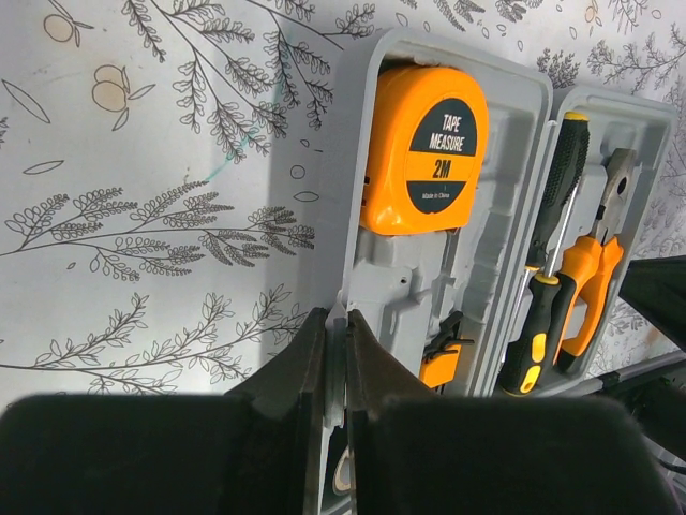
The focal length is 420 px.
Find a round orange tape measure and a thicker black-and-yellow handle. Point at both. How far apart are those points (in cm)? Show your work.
Round orange tape measure: at (430, 126), depth ~ 13.5 cm
Thicker black-and-yellow handle: at (525, 354), depth ~ 25.9 cm
Offset across the image ~ 13.2 cm
Depth offset = 25.9 - 13.5 = 12.4 cm
Distance = sqrt(offset across the image**2 + depth offset**2) = sqrt(13.2**2 + 12.4**2) = 18.1 cm
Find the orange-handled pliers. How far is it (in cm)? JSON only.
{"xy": [590, 263], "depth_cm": 25.2}
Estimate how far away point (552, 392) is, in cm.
30.0
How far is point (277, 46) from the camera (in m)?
0.147
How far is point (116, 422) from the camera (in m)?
0.032
